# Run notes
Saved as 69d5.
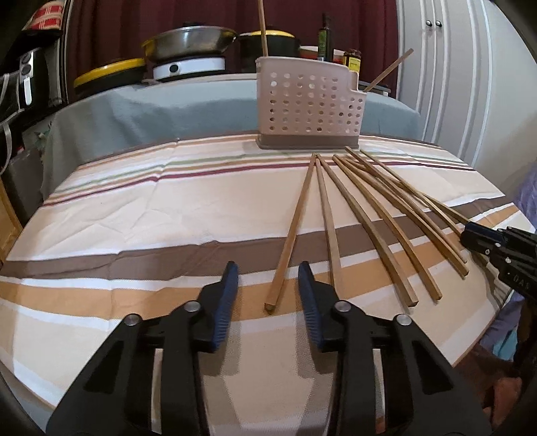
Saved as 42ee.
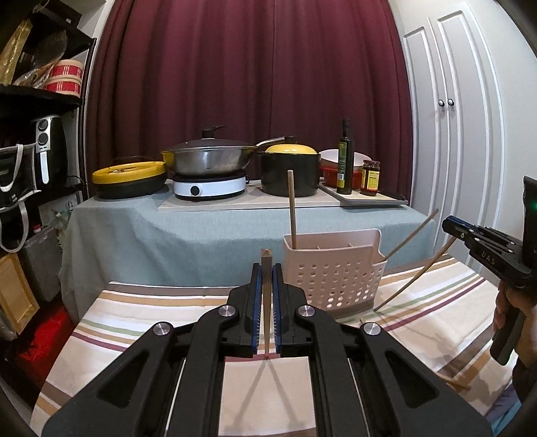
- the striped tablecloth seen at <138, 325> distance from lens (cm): 29.1
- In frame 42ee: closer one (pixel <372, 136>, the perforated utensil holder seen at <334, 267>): perforated utensil holder seen at <334, 267>
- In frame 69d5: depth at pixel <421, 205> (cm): 20.0
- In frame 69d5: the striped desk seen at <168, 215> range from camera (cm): 17.8
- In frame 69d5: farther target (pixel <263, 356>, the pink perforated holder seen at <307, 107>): pink perforated holder seen at <307, 107>
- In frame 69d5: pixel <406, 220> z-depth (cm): 17.5
